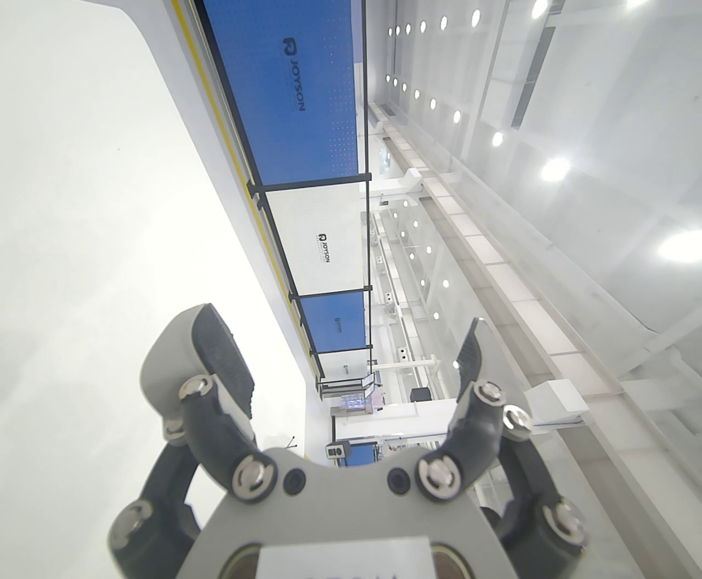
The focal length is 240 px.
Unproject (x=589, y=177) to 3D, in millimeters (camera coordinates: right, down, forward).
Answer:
(2858, -1367, 2845)

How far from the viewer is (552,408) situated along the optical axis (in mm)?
2962

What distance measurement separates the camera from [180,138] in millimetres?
300

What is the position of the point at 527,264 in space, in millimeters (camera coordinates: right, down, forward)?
(3060, -514, 4076)

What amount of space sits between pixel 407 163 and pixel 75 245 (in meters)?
6.993

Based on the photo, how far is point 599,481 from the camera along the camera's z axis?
272.4 centimetres

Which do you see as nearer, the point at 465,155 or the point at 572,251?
the point at 572,251

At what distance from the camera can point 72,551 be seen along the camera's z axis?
0.166 meters

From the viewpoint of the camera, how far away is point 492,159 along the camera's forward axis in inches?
165.21

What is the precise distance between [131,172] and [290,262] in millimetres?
2078

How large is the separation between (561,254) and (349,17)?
3.973m

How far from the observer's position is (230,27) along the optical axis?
110.6cm

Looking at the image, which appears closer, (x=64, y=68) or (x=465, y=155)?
(x=64, y=68)

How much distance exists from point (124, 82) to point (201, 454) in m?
0.328

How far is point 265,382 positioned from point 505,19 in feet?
17.939

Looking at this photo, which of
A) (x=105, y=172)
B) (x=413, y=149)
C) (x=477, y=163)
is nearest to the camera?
(x=105, y=172)

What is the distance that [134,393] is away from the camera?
0.220 m

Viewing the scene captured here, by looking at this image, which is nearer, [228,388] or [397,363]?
[228,388]

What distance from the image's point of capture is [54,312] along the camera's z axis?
161mm

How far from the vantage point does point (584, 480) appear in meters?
2.777

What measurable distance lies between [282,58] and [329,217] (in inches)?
39.06

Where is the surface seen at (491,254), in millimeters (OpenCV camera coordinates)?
(2759, -759, 4570)

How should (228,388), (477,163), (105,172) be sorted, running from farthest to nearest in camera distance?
(477,163) > (105,172) > (228,388)
